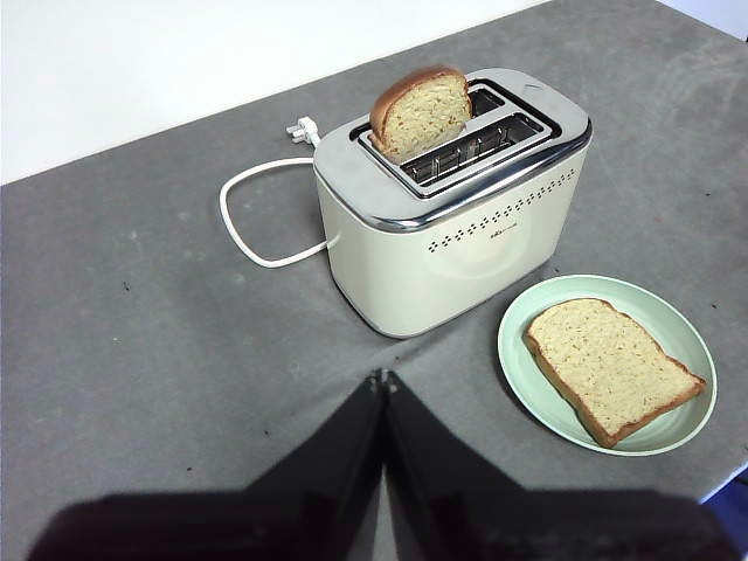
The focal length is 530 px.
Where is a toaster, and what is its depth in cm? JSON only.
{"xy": [450, 228], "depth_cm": 43.7}
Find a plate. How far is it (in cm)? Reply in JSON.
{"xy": [520, 350], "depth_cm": 53.4}
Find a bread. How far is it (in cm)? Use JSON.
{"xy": [610, 367], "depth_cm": 50.2}
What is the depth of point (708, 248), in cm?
62.4
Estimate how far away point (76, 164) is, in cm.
76.7
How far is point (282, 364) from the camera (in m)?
0.546
